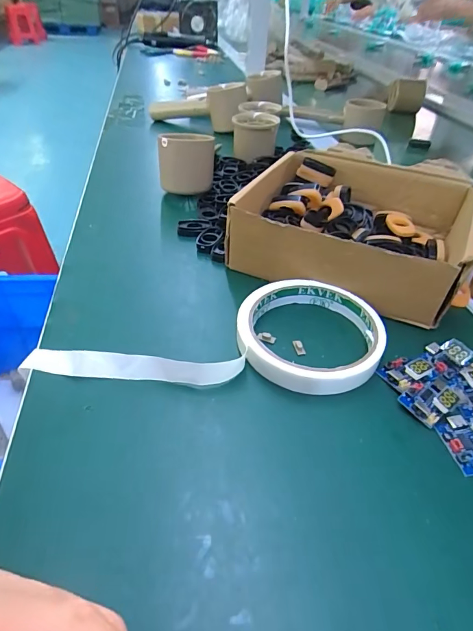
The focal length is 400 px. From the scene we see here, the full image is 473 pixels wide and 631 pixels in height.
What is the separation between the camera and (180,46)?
44.60 inches

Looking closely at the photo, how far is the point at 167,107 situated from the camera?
0.601 metres

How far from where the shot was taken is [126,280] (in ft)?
1.034

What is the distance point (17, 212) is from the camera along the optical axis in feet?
3.261

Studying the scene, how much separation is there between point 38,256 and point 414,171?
1.002 metres

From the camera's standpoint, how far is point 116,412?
0.218 metres

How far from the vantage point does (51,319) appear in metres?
0.272

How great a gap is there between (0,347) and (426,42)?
1.770 m

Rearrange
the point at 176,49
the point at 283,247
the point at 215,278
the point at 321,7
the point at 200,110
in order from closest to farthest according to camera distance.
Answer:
the point at 283,247
the point at 215,278
the point at 200,110
the point at 176,49
the point at 321,7

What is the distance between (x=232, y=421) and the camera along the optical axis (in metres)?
0.214

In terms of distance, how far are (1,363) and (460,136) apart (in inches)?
49.66

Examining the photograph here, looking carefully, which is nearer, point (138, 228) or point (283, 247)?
point (283, 247)

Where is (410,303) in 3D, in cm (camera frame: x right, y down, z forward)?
(11.7, -0.8, 26.7)

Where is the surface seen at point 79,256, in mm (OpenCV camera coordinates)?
(-132, -49, 333)

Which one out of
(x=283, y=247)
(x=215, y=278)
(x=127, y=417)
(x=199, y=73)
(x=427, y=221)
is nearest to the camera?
(x=127, y=417)

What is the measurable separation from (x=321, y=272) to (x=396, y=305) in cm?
5.6

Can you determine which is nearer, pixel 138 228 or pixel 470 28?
pixel 138 228

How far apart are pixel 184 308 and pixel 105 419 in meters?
0.099

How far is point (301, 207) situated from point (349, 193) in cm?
5.6

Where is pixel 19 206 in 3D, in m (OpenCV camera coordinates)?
(-0.547, -0.274, 0.995)

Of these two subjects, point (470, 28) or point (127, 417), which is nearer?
point (127, 417)

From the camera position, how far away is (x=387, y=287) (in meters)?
0.269

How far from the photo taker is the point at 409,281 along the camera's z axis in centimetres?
25.8
